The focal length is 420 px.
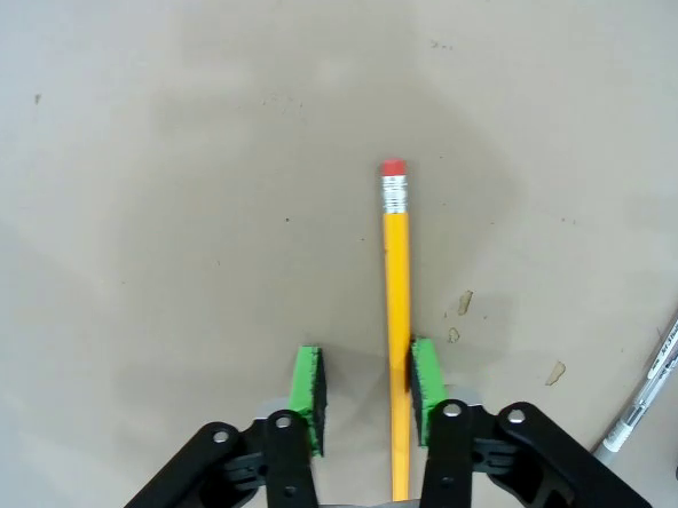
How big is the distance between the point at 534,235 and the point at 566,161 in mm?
30

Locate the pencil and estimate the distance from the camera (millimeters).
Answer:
[394,322], 147 millimeters

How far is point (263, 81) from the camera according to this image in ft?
0.42

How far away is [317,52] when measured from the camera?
0.13 m

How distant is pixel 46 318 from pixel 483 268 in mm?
195

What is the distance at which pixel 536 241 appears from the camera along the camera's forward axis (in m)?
0.14

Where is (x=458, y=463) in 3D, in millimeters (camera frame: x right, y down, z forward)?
(27, 48, 84)

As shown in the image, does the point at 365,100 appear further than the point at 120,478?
No

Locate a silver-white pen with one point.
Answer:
(657, 372)

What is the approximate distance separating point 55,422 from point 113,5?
214 mm

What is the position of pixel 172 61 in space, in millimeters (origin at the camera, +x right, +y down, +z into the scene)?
(-59, -68, 127)

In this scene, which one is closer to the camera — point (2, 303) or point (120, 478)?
point (2, 303)

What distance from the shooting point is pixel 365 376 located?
0.16m

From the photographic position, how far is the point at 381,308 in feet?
0.50

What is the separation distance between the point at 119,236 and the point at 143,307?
3.1 cm

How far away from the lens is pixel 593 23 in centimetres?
11.5

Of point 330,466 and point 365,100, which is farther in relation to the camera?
point 330,466

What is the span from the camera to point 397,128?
13.2 centimetres

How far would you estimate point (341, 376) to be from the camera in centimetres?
16.2
